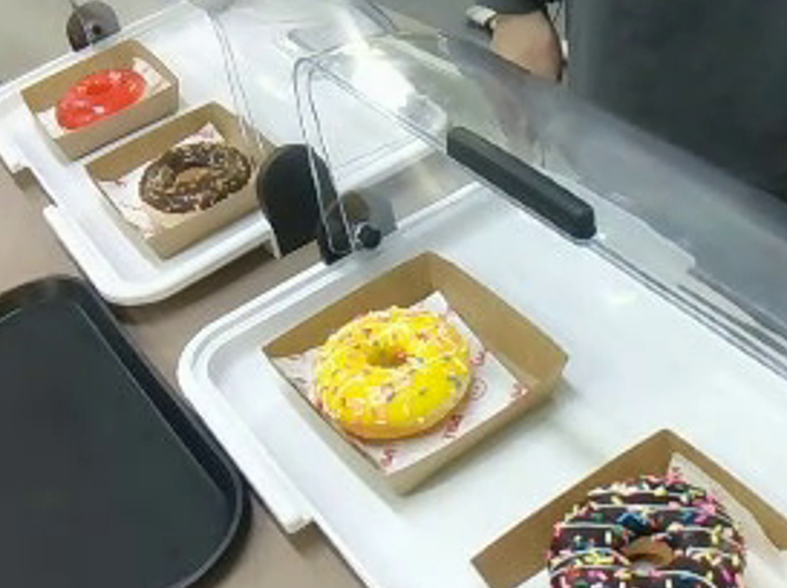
In a Ken Burns effect going from the yellow donut at pixel [399, 364] to the chocolate donut at pixel [647, 563], does the view drift right or left?
right
Which side of the chocolate donut at pixel [647, 563], right or left from the camera's view, can a gripper come in from sideways with no risk of bumping the yellow donut at pixel [399, 364]?
right
